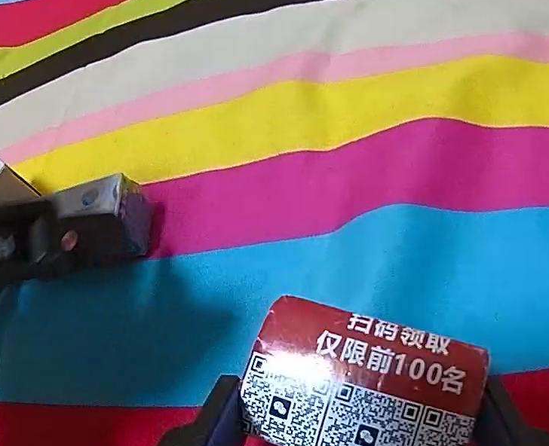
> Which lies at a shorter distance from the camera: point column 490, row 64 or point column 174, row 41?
point column 490, row 64
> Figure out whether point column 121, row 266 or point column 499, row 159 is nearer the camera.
point column 499, row 159
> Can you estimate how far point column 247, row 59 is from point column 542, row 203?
0.174 m
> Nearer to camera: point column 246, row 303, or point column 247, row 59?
point column 246, row 303
